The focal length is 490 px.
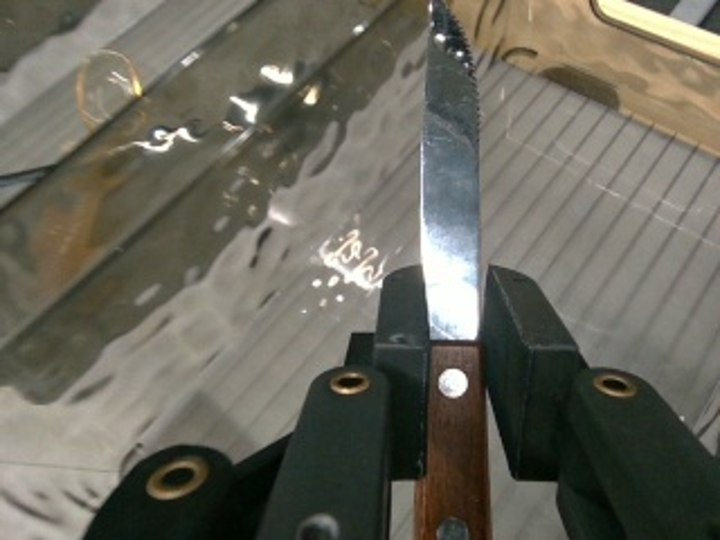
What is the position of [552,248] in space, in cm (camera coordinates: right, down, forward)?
(7.6, -0.8, 18.7)

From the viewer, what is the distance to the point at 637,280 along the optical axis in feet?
0.575

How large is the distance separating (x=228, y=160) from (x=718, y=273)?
0.578ft

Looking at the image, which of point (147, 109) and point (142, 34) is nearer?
point (147, 109)

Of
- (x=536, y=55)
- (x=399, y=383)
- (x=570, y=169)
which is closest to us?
(x=399, y=383)

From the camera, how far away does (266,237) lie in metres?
0.172

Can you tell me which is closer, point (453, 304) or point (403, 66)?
point (453, 304)

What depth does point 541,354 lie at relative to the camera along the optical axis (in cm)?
6.9

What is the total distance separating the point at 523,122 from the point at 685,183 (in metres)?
0.072

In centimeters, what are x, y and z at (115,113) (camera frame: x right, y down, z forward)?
(-7.1, -4.6, 14.9)

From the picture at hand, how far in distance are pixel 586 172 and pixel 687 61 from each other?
5.8 cm

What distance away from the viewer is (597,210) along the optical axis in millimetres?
190

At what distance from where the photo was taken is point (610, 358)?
0.165 m

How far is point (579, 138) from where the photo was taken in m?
0.207

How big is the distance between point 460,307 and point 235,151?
0.082 meters

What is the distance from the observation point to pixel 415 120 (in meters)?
0.207

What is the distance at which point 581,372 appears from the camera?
6.8 cm
